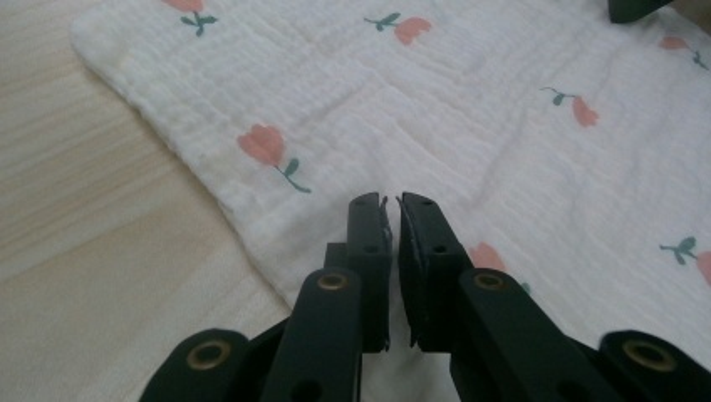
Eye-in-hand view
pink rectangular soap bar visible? Nope.
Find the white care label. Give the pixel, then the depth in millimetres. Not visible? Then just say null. null
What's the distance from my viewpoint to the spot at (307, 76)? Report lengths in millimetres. Around 143 mm.
